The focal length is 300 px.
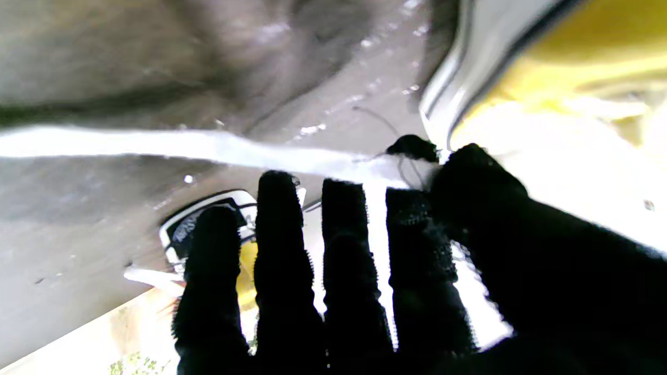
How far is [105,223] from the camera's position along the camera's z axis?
13.4 centimetres

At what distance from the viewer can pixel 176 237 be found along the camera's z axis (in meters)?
0.165

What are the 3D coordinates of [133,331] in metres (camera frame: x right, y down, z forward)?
(-0.292, 0.211, 0.420)

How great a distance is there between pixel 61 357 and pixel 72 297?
0.944 feet

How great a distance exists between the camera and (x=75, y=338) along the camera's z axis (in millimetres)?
411

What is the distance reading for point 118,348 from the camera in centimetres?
41.2

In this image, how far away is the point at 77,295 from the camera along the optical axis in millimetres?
236

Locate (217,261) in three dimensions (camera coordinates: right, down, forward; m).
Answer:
(-0.037, 0.024, 0.094)

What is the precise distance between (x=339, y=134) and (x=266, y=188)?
0.110 metres

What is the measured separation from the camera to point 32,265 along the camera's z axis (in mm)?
132

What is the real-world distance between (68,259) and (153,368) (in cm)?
35.1

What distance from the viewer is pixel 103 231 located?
14.2 cm

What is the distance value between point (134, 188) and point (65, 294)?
168mm

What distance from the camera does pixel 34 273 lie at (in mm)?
142

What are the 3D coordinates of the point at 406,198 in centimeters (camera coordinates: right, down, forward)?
(2.4, 0.4, 9.9)

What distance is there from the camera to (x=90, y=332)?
0.418 metres

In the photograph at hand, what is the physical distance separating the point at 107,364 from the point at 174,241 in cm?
39.7

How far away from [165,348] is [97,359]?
9.6 cm
